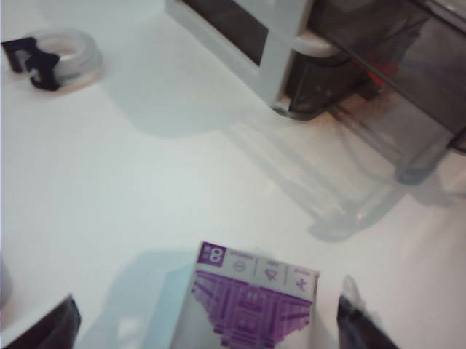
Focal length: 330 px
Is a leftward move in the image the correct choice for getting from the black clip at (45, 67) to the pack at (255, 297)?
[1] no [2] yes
[1]
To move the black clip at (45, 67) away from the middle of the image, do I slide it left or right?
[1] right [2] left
[2]
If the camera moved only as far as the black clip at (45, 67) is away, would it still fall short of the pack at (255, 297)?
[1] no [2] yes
[1]
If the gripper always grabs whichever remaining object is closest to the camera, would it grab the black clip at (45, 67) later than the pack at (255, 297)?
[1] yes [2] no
[1]
